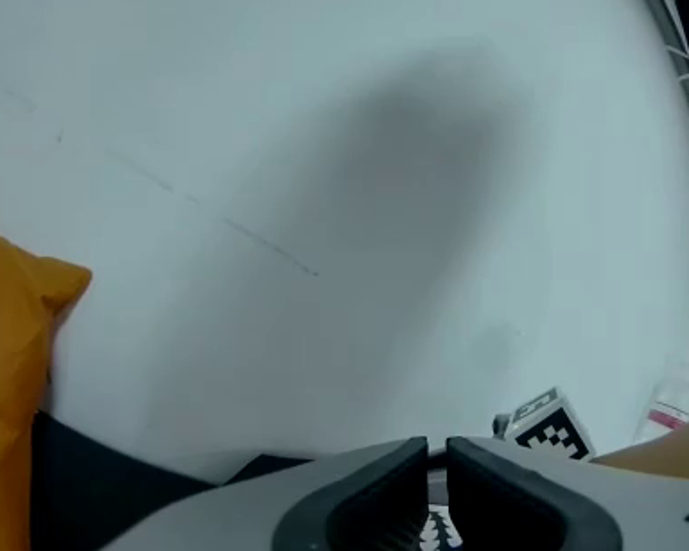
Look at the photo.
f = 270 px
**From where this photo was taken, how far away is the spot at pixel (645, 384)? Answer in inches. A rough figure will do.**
roughly 23 in

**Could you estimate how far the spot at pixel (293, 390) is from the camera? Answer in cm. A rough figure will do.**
roughly 31 cm

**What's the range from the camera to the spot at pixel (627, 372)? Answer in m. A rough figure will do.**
roughly 0.52 m

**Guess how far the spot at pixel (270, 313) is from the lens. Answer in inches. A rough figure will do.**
roughly 12 in

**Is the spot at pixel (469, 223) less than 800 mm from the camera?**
yes

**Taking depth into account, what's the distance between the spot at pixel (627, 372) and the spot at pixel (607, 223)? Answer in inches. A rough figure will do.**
roughly 22 in

